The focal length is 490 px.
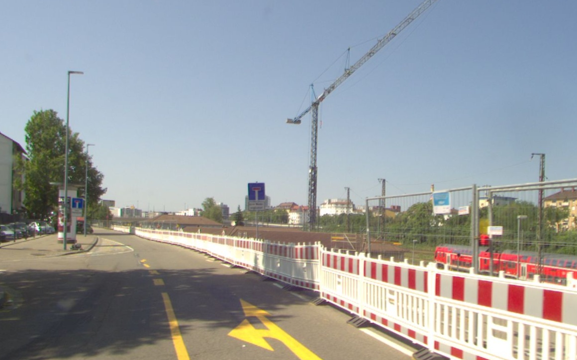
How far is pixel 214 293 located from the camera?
1091 centimetres

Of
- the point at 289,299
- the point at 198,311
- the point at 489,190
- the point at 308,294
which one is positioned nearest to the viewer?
the point at 489,190

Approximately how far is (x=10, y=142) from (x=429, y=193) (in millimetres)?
76527

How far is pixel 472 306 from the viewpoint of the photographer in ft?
16.5

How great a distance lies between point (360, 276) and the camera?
25.6 feet

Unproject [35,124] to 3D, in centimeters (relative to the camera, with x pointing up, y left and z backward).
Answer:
(732, 3580, -7210)

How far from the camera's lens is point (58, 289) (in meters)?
11.7

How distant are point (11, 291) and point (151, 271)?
5063 millimetres

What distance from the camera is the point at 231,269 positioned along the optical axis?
1724cm

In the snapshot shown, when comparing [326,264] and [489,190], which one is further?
[326,264]

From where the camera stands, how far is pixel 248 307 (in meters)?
9.17

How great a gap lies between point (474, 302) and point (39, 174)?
74.4 meters

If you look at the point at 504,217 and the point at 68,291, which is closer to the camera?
the point at 504,217

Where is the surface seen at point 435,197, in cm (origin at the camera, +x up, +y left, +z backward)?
(-24, -206, -676)

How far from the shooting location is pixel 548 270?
60366 millimetres

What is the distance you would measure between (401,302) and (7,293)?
8671 millimetres

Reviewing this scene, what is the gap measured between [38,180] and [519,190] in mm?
74473

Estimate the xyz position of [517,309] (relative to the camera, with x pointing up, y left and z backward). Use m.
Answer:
(-1.13, -2.09, -4.28)

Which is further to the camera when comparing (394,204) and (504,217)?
(394,204)

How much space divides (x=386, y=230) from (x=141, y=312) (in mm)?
4576

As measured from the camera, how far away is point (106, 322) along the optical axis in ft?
25.6

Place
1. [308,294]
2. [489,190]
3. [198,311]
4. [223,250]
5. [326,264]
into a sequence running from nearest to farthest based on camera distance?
1. [489,190]
2. [198,311]
3. [326,264]
4. [308,294]
5. [223,250]

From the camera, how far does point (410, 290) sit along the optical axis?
19.8 feet
